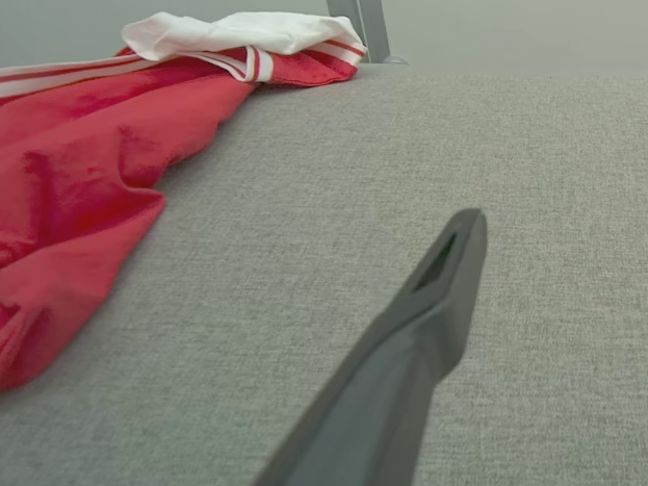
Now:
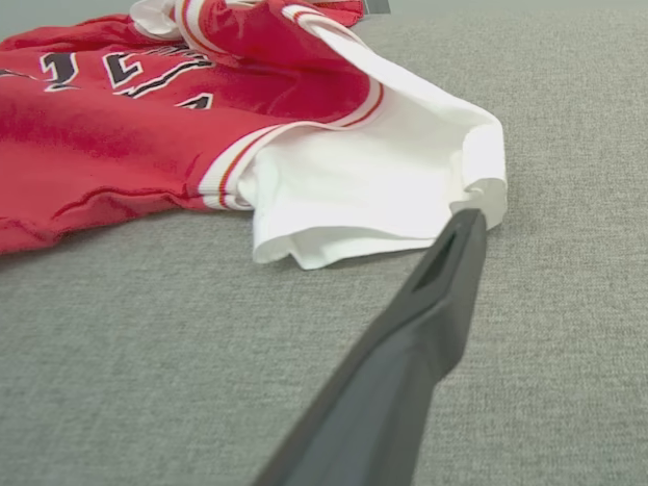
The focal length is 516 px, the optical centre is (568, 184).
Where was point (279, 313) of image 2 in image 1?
[265, 383]
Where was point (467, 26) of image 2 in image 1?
[466, 85]
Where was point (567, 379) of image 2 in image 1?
[548, 468]
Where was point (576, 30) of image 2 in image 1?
[572, 96]
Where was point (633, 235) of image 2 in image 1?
[619, 317]
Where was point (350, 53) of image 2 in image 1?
moved
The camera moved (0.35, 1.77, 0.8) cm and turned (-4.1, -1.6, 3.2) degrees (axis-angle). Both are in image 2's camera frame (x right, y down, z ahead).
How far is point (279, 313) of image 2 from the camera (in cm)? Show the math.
Same point in image 1: (265, 383)
Lens distortion: small
Without the rotation = (265, 383) rotated by (4.1, 1.6, -3.2) degrees = (301, 354)
Shift in y = 354 - 313 = 41 px
Pixels from centre = 354 - 184 = 170 px
Depth = (focal length · move down - pixels from centre · move ahead) / shift = (516 · 1.77 - 170 · 0.8) / 41 = (913.32 - 136) / 41 = 777.32 / 41 = 19.0 cm
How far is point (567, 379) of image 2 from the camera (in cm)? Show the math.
Same point in image 1: (548, 468)
Lens distortion: small
Without the rotation = (548, 468) rotated by (4.1, 1.6, -3.2) degrees = (577, 422)
Shift in y = 422 - 379 = 43 px
Pixels from centre = 422 - 184 = 238 px
Depth = (focal length · move down - pixels from centre · move ahead) / shift = (516 · 1.77 - 238 · 0.8) / 43 = (913.32 - 190.4) / 43 = 722.92 / 43 = 16.8 cm
